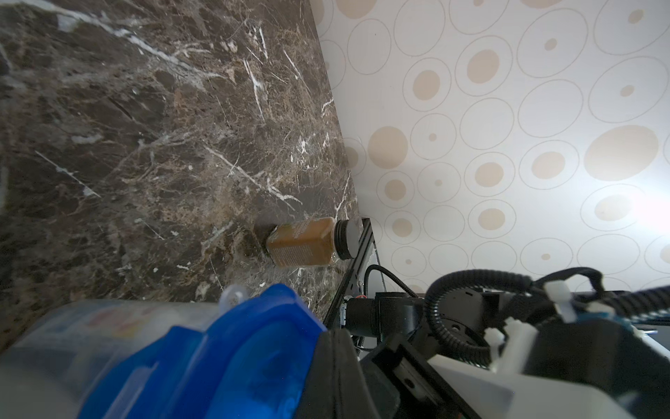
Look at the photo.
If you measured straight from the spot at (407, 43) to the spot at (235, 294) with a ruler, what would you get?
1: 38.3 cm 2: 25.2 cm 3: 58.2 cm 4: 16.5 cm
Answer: 3
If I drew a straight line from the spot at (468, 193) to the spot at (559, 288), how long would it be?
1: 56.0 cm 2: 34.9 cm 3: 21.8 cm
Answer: 1
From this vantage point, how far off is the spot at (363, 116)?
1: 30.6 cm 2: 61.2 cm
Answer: 2
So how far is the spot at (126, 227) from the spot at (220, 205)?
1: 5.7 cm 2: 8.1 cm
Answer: 2
